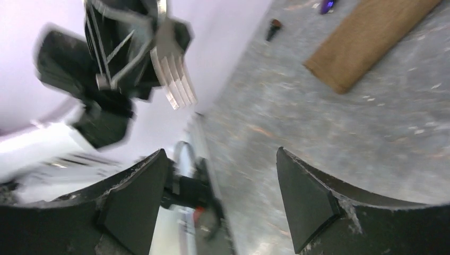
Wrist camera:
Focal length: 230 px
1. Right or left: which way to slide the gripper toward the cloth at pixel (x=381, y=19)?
right
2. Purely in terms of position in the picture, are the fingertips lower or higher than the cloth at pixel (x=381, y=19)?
lower
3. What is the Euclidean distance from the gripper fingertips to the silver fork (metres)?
0.082
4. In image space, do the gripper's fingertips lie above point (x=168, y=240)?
yes
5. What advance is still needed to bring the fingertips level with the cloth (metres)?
0.164
